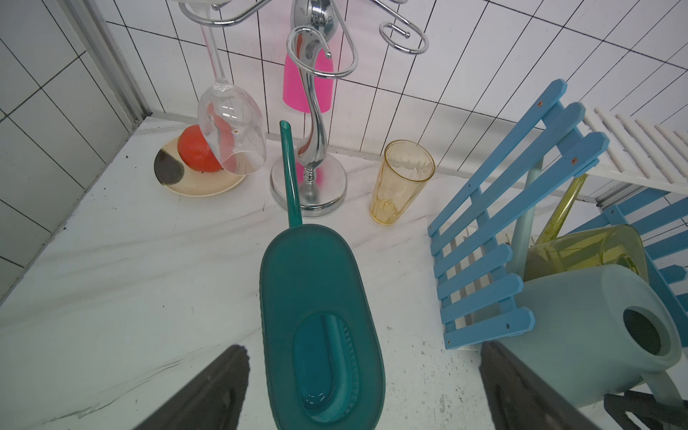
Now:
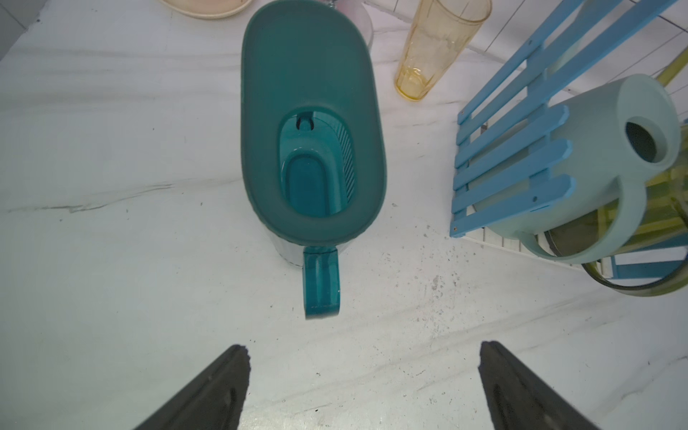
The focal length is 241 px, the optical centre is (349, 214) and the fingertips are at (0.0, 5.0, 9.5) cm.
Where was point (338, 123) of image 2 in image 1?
[339, 320]
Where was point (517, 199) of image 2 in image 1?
[494, 323]
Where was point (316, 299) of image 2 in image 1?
out of view
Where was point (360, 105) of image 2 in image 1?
[352, 300]
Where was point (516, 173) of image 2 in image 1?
[488, 297]
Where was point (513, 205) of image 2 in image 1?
[492, 328]
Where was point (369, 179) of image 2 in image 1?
[371, 374]
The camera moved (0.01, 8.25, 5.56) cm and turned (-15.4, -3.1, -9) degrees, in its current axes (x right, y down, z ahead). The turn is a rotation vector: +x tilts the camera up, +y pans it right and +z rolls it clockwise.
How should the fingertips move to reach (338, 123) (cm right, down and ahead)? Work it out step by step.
In image 1: (339, 320)
Lens distortion: small, but non-square pixels can throw off triangulation
Depth by eye ≈ 16.0 cm
Right of the camera ≈ -0.7 cm
Down from the camera ≈ -5.6 cm
Offset = (right, down, depth) - fingertips = (-0.7, -5.6, 16.0) - (0.0, 5.0, 9.5) = (-0.7, -10.6, 6.5) cm
Would the fingertips close on that exact spot? no
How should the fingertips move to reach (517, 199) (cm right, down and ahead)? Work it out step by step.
In image 1: (494, 323)
Lens distortion: small, but non-square pixels can throw off triangulation
Depth by eye ≈ 24.7 cm
Right of the camera = (x - centre x) · depth / focal length = (517 - 349) · 24.7 / 241 = 17.2 cm
Down from the camera = (y - centre y) · depth / focal length = (199 - 214) · 24.7 / 241 = -1.5 cm
Offset = (right, down, depth) - fingertips = (17.2, -1.5, 24.7) - (0.0, 5.0, 9.5) = (17.2, -6.5, 15.2) cm
Would the fingertips close on that exact spot? no
